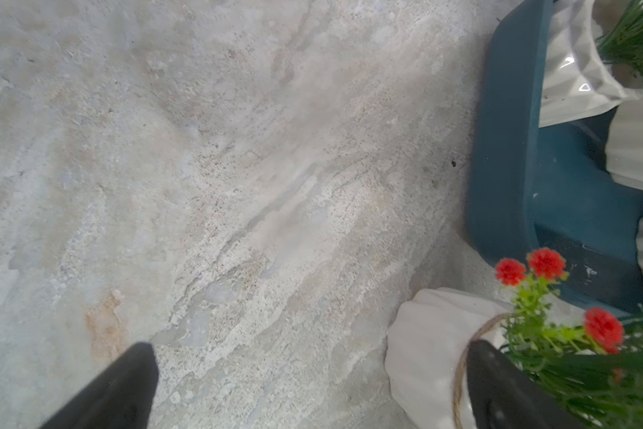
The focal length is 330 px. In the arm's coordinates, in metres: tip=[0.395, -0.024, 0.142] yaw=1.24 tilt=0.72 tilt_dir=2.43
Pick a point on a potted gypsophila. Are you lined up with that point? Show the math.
Potted gypsophila: at (619, 370)
Going straight down, the gripper lands at: (250, 289)
Error right in the picture ~ 0.127 m
Error up in the picture ~ -0.018 m
Picture right, in the arm's axes = (cos(yaw), sin(yaw)) = (cos(1.24), sin(1.24)) = (0.325, 0.946)
Picture up, in the arm's axes = (-sin(yaw), cos(yaw)) = (-0.946, 0.325)
Move = error right * picture right + error up * picture up = 0.127 * (0.325, 0.946) + (-0.018) * (-0.946, 0.325) = (0.058, 0.114) m
New position = tip + move = (0.395, -0.024) + (0.058, 0.114) = (0.453, 0.090) m
Length of the move = sqrt(0.058**2 + 0.114**2) = 0.128 m
Lined up (within 0.02 m)? 0.128 >= 0.02, so no
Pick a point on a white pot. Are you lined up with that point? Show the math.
White pot: at (582, 90)
Going straight down, the gripper lands at: (250, 289)
Error right in the picture ~ 0.231 m
Error up in the picture ~ 0.129 m
Picture right, in the arm's axes = (cos(yaw), sin(yaw)) = (cos(1.24), sin(1.24)) = (0.325, 0.946)
Picture up, in the arm's axes = (-sin(yaw), cos(yaw)) = (-0.946, 0.325)
Move = error right * picture right + error up * picture up = 0.231 * (0.325, 0.946) + 0.129 * (-0.946, 0.325) = (-0.047, 0.260) m
New position = tip + move = (0.395, -0.024) + (-0.047, 0.260) = (0.348, 0.236) m
Length of the move = sqrt((-0.047)**2 + 0.260**2) = 0.264 m
Lined up (within 0.02 m)? 0.264 >= 0.02, so no
